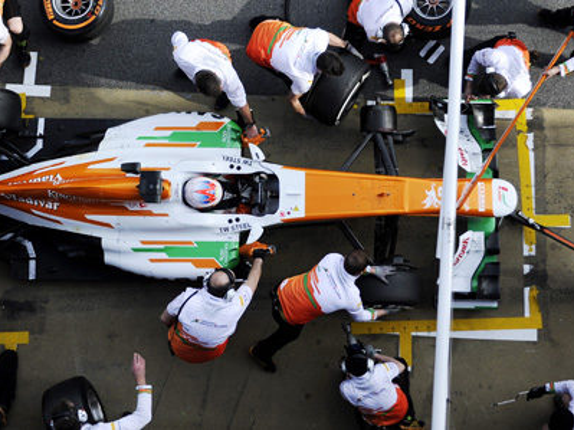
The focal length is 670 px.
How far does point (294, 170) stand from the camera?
5.57 meters

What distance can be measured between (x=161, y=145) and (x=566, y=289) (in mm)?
3922

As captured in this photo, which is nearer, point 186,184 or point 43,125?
point 186,184

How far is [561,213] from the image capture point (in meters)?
6.48

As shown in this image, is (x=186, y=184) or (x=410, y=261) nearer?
(x=186, y=184)

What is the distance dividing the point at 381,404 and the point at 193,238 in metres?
2.01

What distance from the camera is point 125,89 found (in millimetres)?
6462

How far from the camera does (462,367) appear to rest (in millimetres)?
6235

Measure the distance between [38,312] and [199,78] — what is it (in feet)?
8.70

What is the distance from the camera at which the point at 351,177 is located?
555 centimetres

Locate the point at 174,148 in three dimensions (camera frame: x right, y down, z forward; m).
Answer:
(-0.95, -0.56, 5.62)

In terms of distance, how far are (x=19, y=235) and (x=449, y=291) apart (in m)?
3.74

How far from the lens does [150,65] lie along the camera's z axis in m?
6.52

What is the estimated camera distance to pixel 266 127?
21.2ft

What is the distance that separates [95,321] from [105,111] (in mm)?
2010

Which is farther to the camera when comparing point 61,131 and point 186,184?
point 61,131

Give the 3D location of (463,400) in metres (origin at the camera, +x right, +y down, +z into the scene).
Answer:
(1.60, 1.68, 6.18)

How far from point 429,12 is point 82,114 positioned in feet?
11.2

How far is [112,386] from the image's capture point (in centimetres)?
603

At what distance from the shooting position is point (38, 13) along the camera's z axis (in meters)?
6.54

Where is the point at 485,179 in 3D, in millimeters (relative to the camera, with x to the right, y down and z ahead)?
(1662, -302, 5742)
